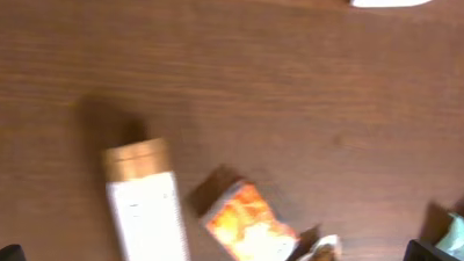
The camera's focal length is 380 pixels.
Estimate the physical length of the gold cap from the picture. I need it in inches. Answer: I'd guess 1.8 inches.
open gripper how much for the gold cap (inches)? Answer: I'd put it at 1.0 inches.
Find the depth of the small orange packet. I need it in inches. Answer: Roughly 12.5 inches.
